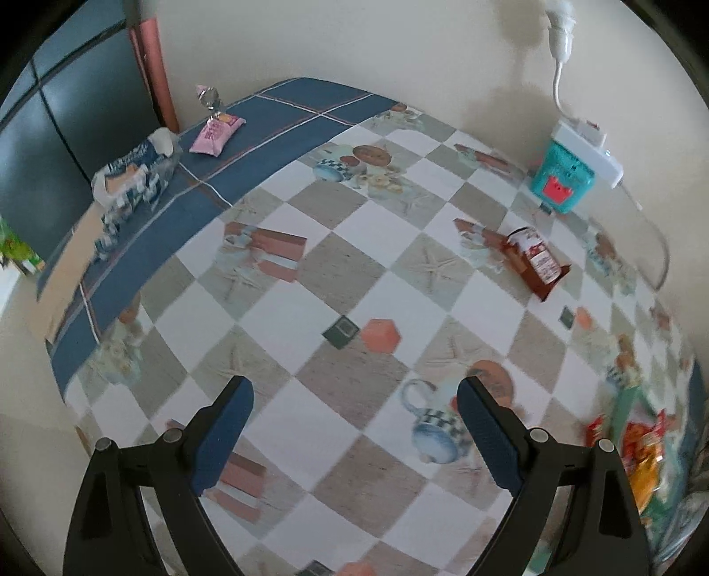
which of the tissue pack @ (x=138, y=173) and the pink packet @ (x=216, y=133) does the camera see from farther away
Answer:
the pink packet
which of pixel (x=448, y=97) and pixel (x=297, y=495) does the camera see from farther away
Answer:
pixel (x=448, y=97)
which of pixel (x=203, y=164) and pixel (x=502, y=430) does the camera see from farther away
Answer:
pixel (x=203, y=164)
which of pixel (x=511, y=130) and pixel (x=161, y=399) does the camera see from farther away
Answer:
pixel (x=511, y=130)
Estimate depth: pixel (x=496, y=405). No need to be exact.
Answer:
3 in
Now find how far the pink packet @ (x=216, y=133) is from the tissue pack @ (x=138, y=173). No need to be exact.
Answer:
5 in
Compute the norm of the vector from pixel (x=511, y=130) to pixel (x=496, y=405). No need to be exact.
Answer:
17 in
